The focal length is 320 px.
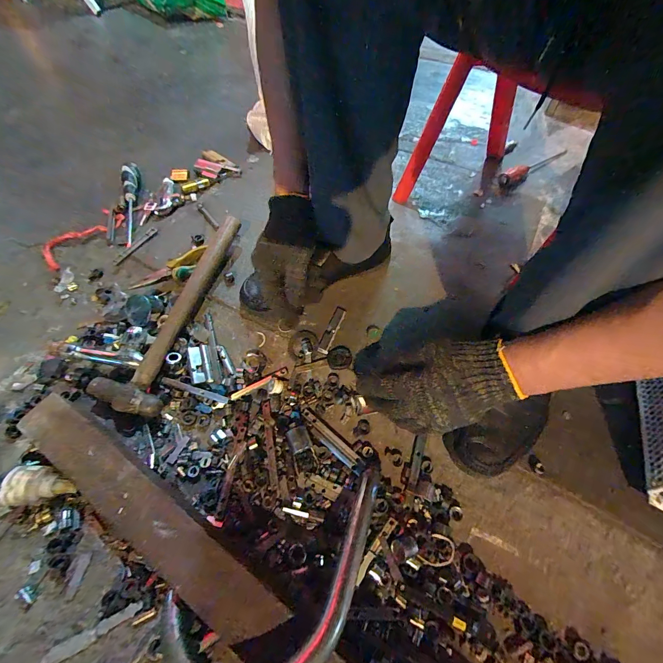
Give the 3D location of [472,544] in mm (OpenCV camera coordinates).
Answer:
(157, 238, 359)

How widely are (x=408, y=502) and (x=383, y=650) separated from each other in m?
0.134

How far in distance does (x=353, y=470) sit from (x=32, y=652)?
33.8 cm

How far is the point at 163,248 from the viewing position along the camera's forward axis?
0.549 meters

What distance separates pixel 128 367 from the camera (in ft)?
1.478

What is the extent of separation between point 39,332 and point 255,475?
1.301 feet

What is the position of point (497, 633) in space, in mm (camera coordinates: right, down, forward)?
(166, 303, 322)

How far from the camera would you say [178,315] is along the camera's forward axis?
45.4 cm

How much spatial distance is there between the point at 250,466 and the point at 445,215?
1.839ft

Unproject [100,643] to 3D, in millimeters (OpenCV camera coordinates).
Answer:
(-217, 294, 303)

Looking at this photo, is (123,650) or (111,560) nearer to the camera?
(123,650)

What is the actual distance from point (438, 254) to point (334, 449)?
0.376 m

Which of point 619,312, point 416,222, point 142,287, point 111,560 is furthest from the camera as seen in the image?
point 416,222

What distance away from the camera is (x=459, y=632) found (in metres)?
0.322

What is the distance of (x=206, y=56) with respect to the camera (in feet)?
4.388

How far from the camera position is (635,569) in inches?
13.35

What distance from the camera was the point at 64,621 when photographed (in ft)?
1.013

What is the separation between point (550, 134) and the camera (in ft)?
2.912

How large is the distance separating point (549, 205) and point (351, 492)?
0.685 meters

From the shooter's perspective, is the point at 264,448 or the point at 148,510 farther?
the point at 264,448

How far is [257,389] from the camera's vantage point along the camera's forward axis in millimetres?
439

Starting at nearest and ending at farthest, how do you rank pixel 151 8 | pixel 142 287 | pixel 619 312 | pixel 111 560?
pixel 619 312, pixel 111 560, pixel 142 287, pixel 151 8

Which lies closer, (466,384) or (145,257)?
(466,384)
